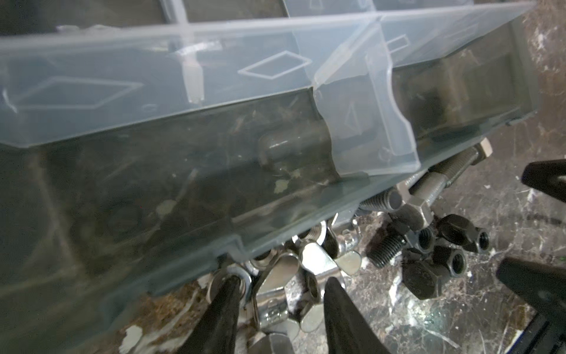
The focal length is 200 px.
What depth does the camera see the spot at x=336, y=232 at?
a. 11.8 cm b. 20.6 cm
a
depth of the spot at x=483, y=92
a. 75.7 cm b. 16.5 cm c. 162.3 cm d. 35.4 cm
b
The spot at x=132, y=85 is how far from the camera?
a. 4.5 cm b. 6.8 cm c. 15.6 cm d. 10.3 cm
b
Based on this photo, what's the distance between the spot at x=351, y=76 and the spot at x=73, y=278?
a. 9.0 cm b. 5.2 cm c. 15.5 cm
c
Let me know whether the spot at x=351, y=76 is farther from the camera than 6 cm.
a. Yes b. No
a
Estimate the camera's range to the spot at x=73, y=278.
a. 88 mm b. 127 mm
a
